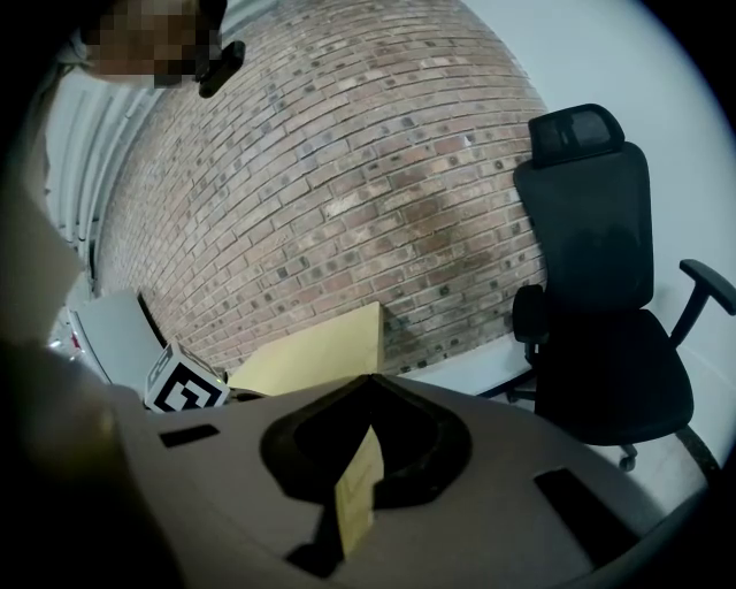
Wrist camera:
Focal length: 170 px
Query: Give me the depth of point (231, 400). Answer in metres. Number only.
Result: 0.162
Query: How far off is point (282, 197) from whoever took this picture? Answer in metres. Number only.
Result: 0.533
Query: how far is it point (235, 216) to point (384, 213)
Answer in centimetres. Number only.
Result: 58.4
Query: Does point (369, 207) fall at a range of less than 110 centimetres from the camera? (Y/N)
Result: Y
